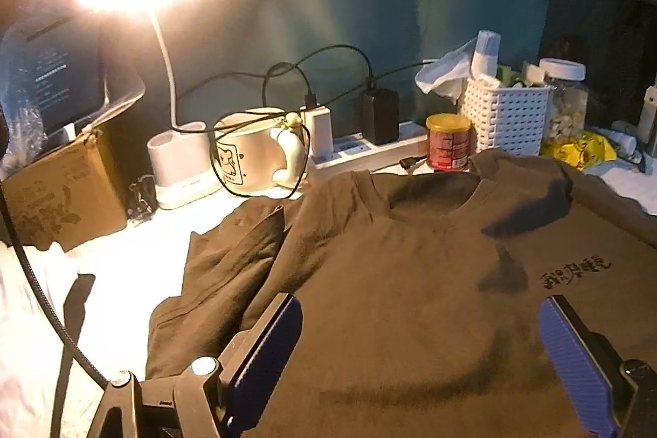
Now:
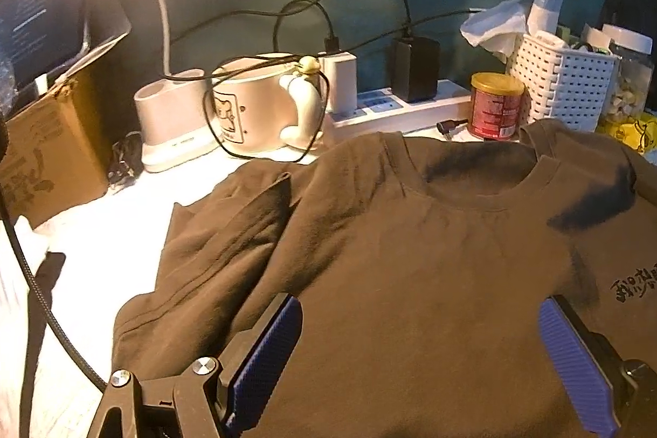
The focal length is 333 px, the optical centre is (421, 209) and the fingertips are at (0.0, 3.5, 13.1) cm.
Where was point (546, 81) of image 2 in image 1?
[486, 117]
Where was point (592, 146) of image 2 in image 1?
[530, 168]
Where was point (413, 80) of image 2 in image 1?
[377, 126]
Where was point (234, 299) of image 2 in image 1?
[246, 295]
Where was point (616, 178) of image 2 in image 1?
[548, 192]
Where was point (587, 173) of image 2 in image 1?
[522, 190]
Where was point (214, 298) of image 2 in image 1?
[230, 295]
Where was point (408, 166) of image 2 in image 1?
[374, 196]
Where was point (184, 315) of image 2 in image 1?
[207, 309]
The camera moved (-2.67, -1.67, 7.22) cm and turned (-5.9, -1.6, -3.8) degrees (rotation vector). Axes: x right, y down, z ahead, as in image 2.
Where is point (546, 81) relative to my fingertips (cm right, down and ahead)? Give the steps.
Same point in image 1: (486, 117)
Lens distortion: too large to triangulate
Depth by eye ≈ 29.9 cm
Right of the camera ≈ 12.4 cm
Down from the camera ≈ -12.8 cm
Offset = (right, down, depth) - fingertips = (12.4, -12.8, 29.9) - (0.0, 3.5, 13.1) = (12.4, -16.3, 16.8) cm
Between the fingers? no
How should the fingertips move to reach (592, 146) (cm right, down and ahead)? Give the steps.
Same point in image 1: (530, 168)
Lens distortion: too large to triangulate
Depth by eye ≈ 30.2 cm
Right of the camera ≈ 17.3 cm
Down from the camera ≈ -6.3 cm
Offset = (right, down, depth) - fingertips = (17.3, -6.3, 30.2) - (0.0, 3.5, 13.1) = (17.3, -9.8, 17.1) cm
Between the fingers? no
